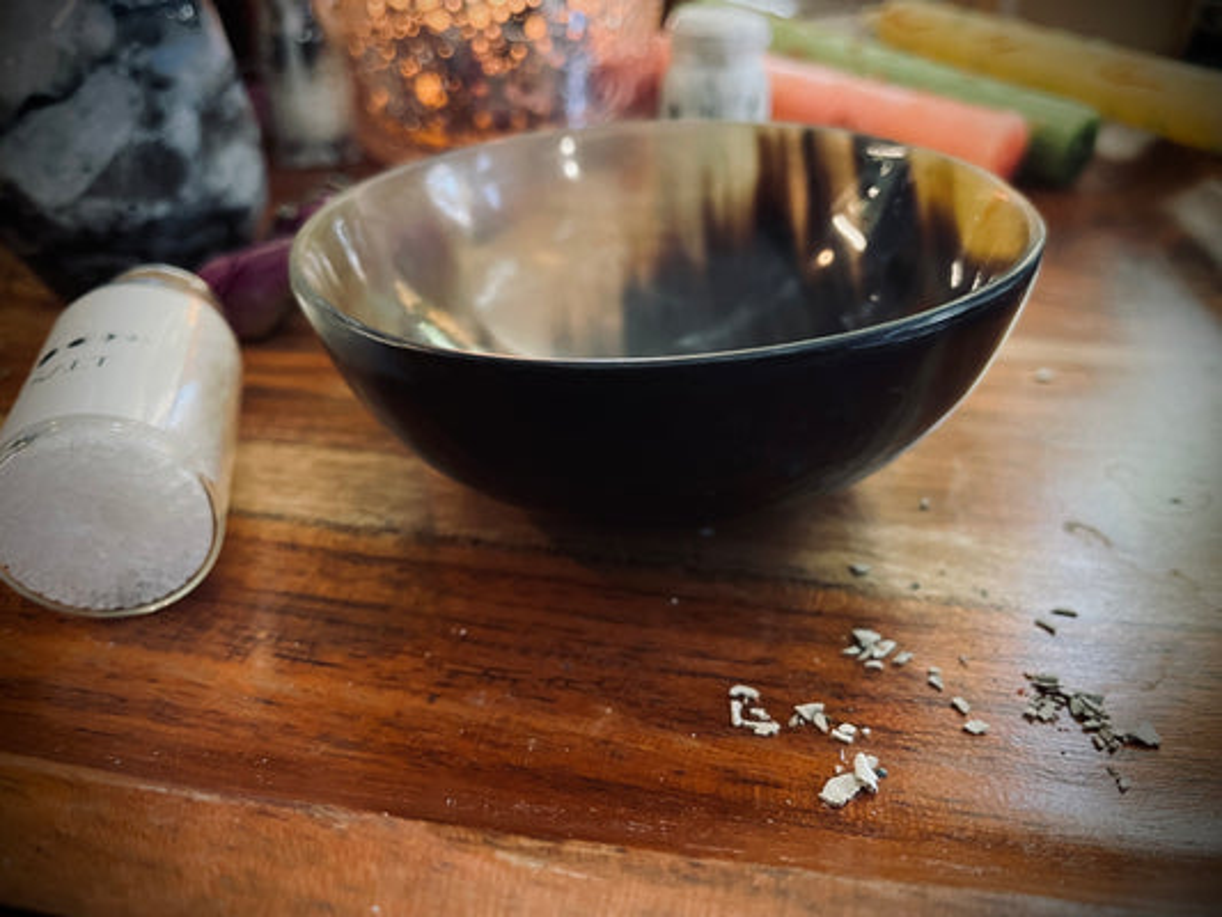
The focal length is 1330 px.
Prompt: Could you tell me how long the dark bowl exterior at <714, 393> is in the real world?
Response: End to end, the dark bowl exterior at <714, 393> spans about 12.2 cm.

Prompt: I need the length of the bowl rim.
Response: Physically, the bowl rim is about 12.6 cm in length.

